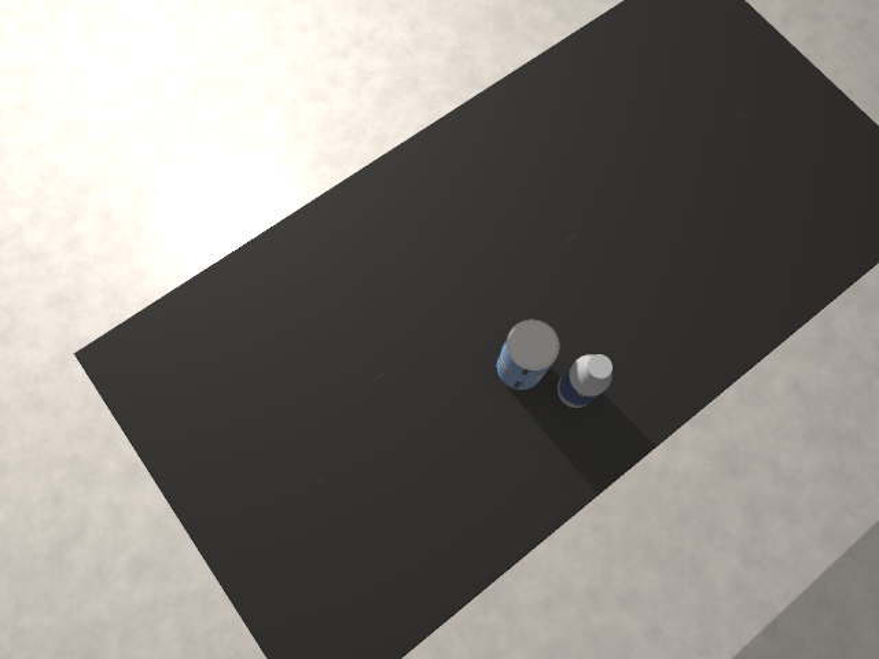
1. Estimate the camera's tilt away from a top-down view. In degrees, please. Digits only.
17
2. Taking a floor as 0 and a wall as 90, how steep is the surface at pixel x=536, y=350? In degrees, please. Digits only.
0
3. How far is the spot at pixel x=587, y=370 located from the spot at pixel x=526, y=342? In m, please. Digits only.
0.08
